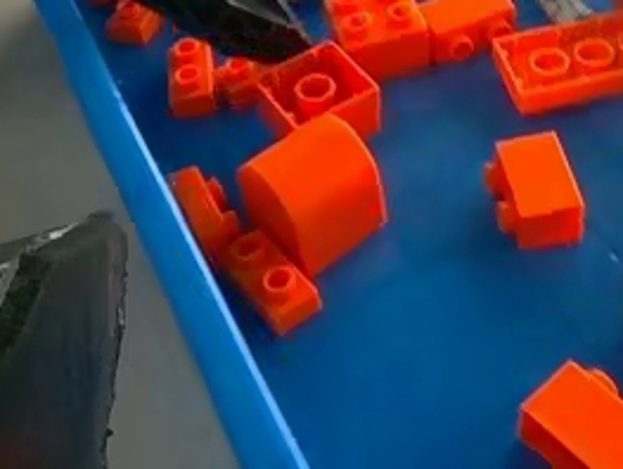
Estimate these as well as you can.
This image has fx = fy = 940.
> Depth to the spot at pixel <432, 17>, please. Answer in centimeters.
32.2 cm
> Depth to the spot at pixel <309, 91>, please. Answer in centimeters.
30.4 cm
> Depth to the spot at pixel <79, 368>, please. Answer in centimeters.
8.5 cm
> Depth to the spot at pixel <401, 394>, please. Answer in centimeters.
24.6 cm
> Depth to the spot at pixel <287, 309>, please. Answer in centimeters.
25.6 cm
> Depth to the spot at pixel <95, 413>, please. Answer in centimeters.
9.0 cm
